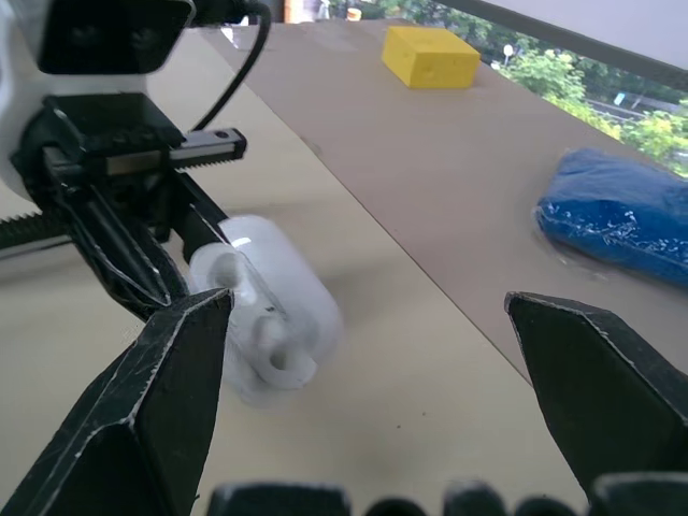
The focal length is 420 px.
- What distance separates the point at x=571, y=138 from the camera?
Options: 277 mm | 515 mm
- 515 mm
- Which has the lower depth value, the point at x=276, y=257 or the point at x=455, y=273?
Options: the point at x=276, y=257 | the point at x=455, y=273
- the point at x=276, y=257
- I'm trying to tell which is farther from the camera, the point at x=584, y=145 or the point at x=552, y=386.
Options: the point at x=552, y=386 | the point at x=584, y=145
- the point at x=584, y=145
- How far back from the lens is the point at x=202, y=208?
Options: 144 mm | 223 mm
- 144 mm
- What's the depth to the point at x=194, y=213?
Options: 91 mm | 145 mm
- 145 mm
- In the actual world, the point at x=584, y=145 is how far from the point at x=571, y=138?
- 19 mm.
